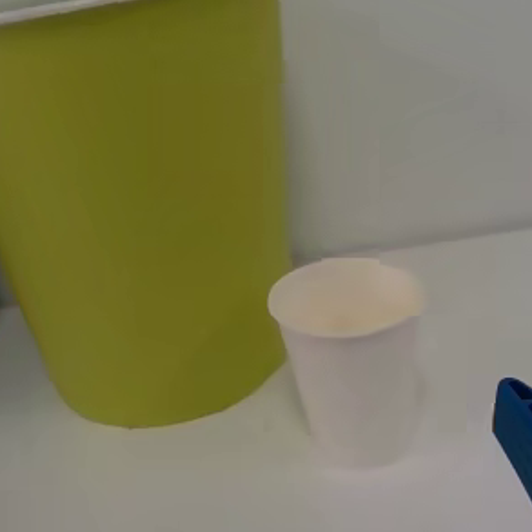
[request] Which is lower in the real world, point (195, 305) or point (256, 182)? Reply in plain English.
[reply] The one that's lower is point (195, 305).
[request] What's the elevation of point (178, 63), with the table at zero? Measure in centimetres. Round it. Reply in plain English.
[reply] Relative to the table, the height of point (178, 63) is 20 centimetres.
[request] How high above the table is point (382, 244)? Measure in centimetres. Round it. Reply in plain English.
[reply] Measured up from the table, point (382, 244) is at 0 centimetres.
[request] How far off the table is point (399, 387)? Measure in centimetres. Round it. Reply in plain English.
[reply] Point (399, 387) is 5 centimetres above the table.
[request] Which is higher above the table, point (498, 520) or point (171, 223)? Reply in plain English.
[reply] Of point (498, 520) and point (171, 223), point (171, 223) is higher.
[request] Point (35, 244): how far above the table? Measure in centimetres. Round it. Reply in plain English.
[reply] Relative to the table, the height of point (35, 244) is 12 centimetres.
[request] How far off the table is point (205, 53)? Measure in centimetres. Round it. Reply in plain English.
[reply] Point (205, 53) is 20 centimetres above the table.
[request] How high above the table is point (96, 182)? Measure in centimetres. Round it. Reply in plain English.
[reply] Measured up from the table, point (96, 182) is at 15 centimetres.
